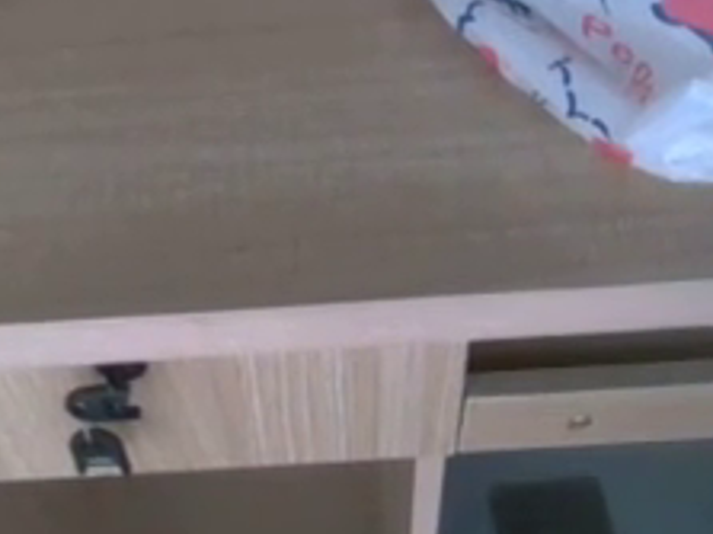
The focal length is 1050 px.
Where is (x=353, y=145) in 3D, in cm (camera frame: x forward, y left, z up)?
(43.8, 0.2, 5.0)

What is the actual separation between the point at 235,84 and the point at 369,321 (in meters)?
0.134

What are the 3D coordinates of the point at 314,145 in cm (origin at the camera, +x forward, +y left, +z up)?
(43.8, 1.8, 5.0)

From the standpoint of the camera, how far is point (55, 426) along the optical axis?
452 mm

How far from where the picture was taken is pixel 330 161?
433mm

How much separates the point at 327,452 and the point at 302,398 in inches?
1.95

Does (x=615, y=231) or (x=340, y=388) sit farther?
(x=340, y=388)

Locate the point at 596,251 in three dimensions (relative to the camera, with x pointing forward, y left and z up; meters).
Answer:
(0.405, -0.089, 0.006)

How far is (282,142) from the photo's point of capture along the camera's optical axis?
1.442 ft

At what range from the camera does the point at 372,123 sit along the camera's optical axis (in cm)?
44.7

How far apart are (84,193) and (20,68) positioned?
8.7 centimetres

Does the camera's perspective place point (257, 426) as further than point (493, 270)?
Yes

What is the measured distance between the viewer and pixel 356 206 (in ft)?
1.372

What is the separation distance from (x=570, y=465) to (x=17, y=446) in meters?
0.767

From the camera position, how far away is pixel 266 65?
0.469 meters

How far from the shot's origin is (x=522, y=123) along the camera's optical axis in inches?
17.58

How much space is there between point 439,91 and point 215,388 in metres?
0.160

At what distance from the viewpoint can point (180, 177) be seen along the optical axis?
428mm

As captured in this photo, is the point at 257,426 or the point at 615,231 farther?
the point at 257,426

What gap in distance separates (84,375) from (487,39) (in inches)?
8.49

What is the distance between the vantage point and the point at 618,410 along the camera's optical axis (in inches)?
19.50
